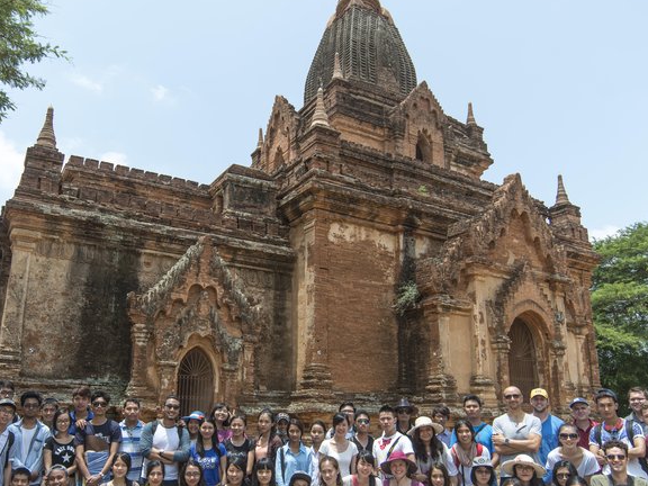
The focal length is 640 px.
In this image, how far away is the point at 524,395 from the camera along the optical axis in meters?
16.5

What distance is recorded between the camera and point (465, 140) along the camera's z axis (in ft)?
81.1

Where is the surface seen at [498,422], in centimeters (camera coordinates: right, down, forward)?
(217, 225, 814)

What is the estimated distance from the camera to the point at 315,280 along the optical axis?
14.5 metres

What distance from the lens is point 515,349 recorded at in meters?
16.8

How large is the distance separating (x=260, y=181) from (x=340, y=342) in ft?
14.6

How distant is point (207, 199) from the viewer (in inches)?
675

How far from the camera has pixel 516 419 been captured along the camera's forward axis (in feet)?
26.6

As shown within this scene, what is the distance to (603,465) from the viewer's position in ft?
25.0

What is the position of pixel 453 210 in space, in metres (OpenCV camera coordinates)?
(3.34, -0.81, 17.21)

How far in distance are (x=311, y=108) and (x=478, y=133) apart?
673cm

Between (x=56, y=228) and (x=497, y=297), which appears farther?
(x=497, y=297)

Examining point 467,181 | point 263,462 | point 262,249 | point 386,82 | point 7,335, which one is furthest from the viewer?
point 386,82

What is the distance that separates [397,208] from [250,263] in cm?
389

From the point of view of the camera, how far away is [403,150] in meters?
21.7

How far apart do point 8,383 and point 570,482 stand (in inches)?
335

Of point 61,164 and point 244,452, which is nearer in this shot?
point 244,452

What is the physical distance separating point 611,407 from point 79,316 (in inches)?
374

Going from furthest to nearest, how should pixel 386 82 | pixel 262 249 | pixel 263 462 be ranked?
pixel 386 82 > pixel 262 249 > pixel 263 462

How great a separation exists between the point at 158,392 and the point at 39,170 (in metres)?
5.18

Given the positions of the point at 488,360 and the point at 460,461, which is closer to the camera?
the point at 460,461

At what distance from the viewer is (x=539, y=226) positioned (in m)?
17.5

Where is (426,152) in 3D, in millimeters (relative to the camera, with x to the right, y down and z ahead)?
(3463, -3059, 22692)
